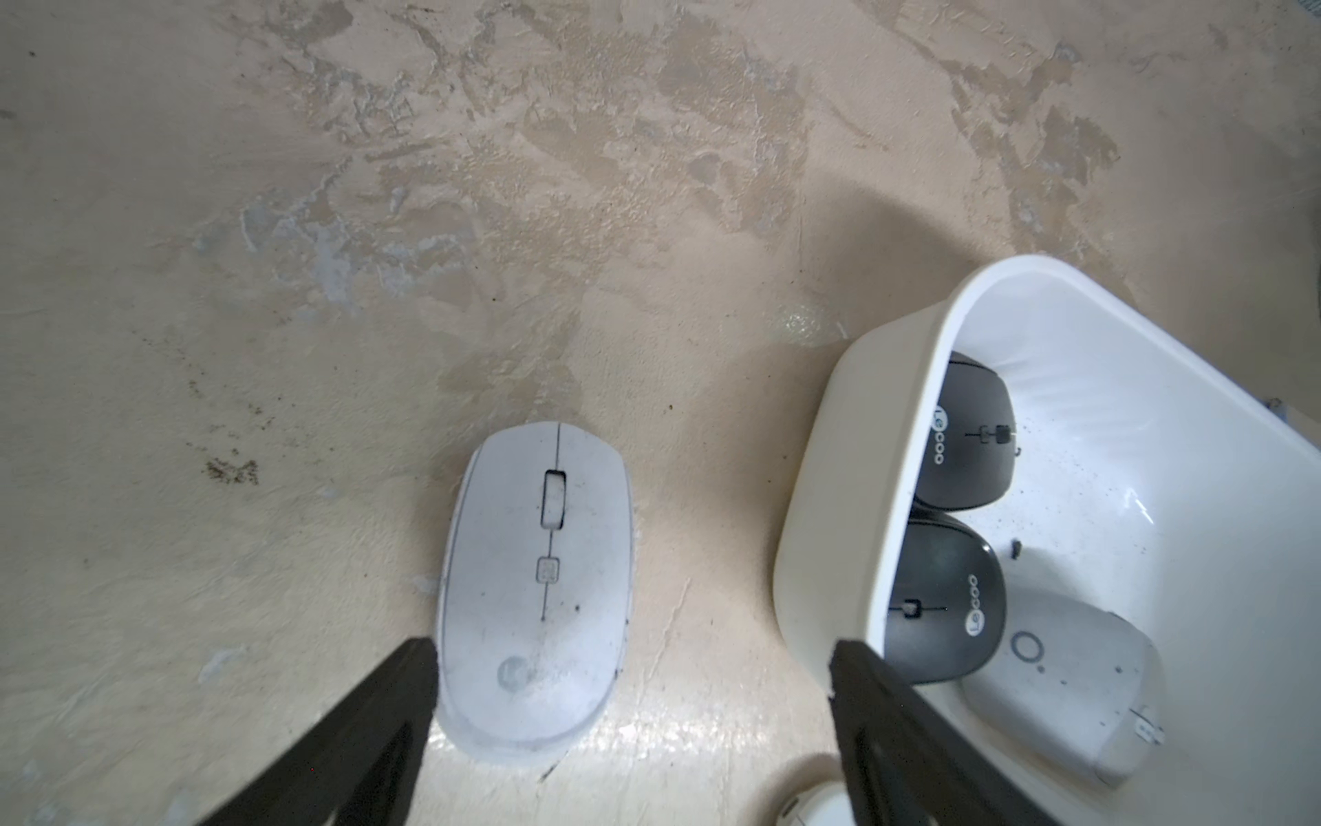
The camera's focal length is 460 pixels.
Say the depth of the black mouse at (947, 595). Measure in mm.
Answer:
That's 167 millimeters.
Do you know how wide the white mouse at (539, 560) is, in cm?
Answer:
The white mouse at (539, 560): about 5.4 centimeters.
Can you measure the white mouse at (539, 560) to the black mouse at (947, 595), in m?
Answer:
They're about 0.146 meters apart.
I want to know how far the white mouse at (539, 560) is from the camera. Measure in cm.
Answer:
About 13.2 centimeters from the camera.
